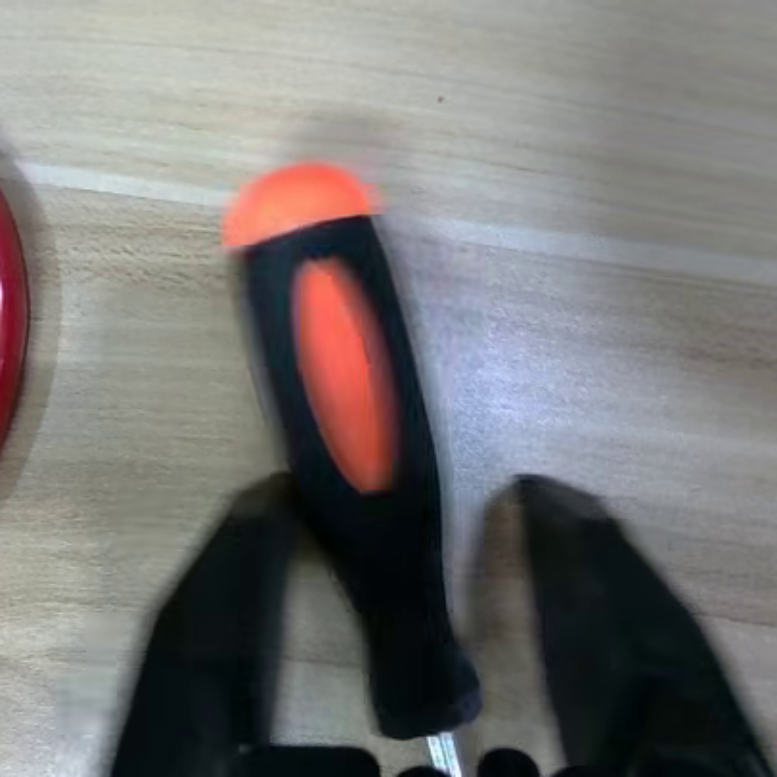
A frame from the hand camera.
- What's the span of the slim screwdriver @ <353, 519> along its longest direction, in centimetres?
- About 8.2 cm
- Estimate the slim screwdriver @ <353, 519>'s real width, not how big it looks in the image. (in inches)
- About 0.8 in
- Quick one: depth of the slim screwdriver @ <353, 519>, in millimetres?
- About 104 mm
